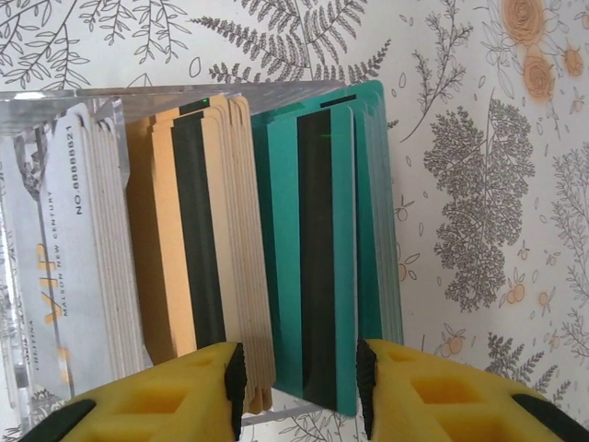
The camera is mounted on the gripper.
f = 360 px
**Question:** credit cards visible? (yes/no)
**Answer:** Yes.

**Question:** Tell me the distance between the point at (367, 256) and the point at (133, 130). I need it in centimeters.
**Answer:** 7.9 cm.

